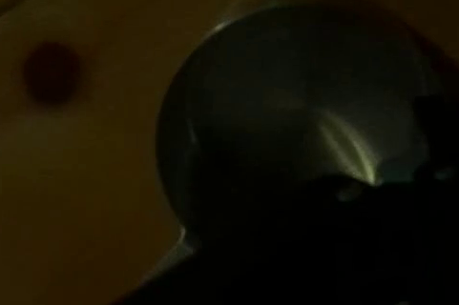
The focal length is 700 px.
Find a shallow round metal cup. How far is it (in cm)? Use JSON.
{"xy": [299, 84], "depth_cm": 17.2}
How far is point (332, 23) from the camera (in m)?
0.172
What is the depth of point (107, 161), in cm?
19.7
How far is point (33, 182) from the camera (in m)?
0.198
